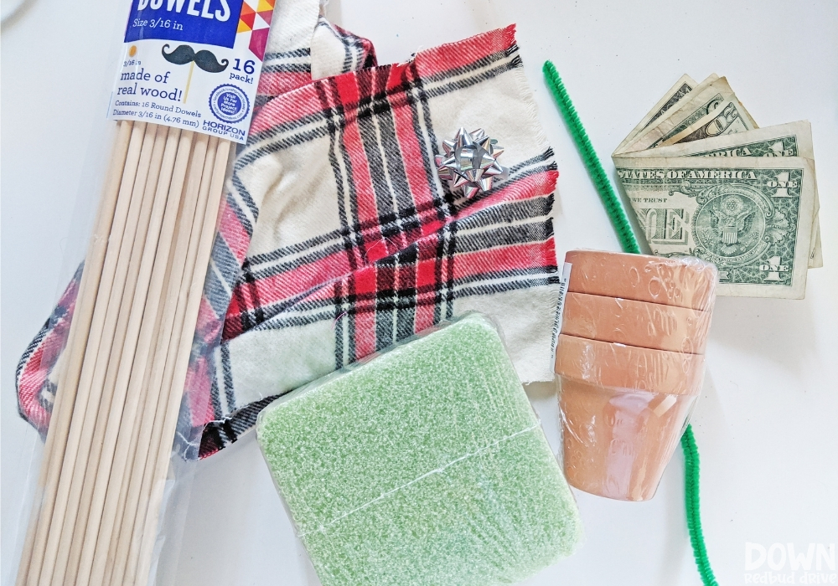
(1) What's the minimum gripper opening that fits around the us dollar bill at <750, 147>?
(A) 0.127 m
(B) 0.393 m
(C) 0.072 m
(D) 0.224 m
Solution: C
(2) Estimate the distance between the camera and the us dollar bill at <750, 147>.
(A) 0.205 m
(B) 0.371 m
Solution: B
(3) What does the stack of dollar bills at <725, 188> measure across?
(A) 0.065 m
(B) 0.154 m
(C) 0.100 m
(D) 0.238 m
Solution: C
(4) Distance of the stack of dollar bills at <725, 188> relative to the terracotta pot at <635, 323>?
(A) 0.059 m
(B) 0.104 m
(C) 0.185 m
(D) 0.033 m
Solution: B
